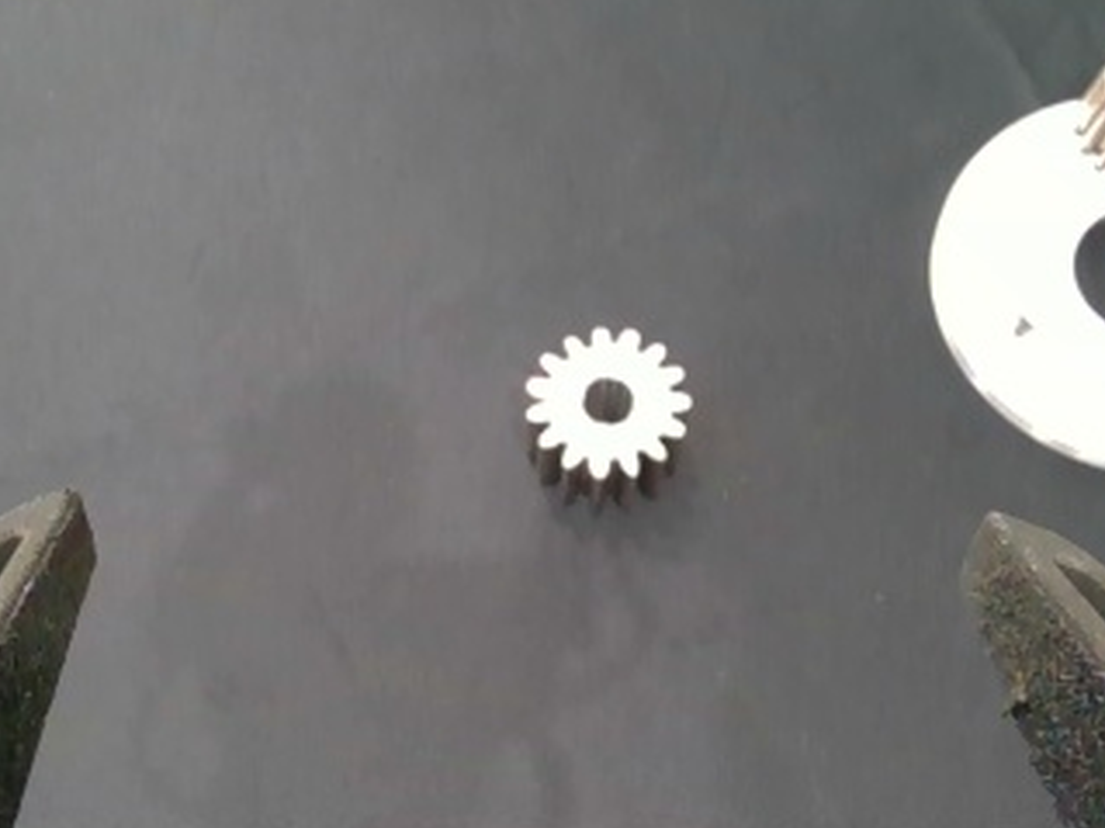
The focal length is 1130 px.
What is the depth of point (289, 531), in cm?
37.4
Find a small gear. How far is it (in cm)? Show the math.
Location: (611, 403)
Opposite edges: (609, 334), (609, 497)
Size in the image = 497 - 334 = 163 px
Physical size ~ 5.2 cm
Distance from the camera = focal length * physical size / size in the image = 1130 * 5.2 / 163 = 36.0 cm
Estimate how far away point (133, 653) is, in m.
0.365
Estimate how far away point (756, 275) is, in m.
0.389
